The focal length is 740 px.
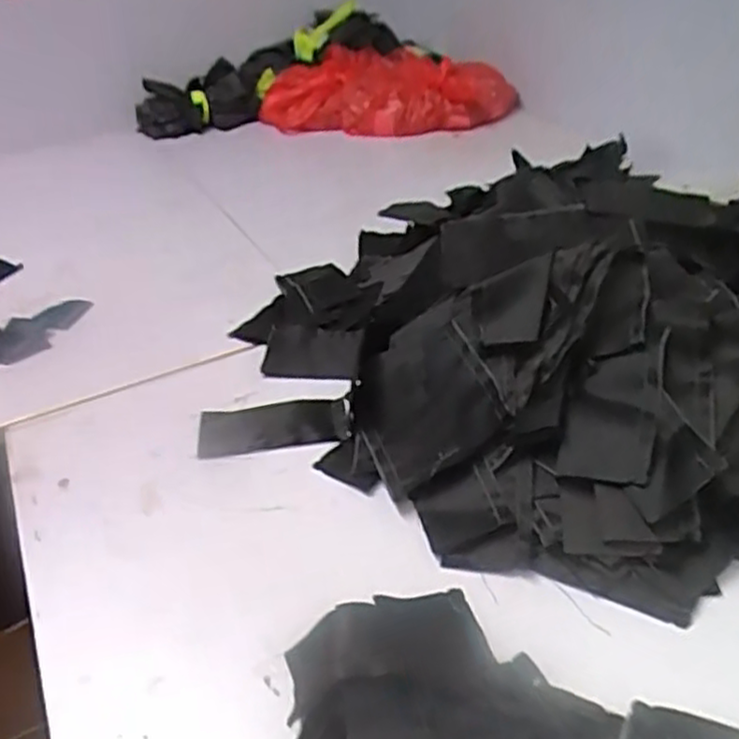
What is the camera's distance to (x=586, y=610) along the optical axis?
0.420 meters

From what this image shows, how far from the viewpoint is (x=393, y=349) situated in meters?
0.597

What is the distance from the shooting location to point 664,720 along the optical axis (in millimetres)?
362

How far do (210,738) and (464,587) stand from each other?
0.162 m

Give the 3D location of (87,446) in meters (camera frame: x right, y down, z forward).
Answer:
(-0.228, 0.062, 0.597)

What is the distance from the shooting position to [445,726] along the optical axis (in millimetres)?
343

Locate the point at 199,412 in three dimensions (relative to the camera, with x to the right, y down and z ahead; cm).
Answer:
(-13.9, 3.6, 60.5)

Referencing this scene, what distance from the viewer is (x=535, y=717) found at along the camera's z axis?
0.361 metres

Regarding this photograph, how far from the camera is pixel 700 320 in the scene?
475mm

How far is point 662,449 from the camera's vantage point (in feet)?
1.460

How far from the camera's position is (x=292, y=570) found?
1.508ft

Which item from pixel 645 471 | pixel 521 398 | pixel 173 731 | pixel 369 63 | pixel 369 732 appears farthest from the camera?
pixel 369 63

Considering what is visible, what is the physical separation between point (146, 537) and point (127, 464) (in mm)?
86

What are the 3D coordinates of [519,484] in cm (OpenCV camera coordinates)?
(9.7, 7.4, 47.9)

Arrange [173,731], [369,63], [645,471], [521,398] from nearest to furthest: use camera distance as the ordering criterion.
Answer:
[173,731], [645,471], [521,398], [369,63]

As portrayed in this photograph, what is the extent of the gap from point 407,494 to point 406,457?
1.16 inches

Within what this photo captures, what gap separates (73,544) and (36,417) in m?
0.173

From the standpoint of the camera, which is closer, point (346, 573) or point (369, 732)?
point (369, 732)

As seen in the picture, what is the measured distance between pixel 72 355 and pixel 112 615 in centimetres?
36.5

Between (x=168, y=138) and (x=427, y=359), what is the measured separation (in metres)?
1.091

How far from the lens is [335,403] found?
1.992 ft

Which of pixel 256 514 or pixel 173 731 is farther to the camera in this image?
pixel 256 514

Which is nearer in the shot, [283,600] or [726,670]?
[726,670]
